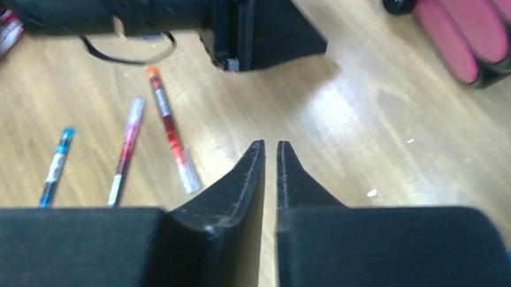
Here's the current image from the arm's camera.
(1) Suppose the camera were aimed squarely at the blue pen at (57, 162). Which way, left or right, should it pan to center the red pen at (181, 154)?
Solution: Right.
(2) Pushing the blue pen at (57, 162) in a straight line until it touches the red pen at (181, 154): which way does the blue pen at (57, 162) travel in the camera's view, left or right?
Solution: Right.
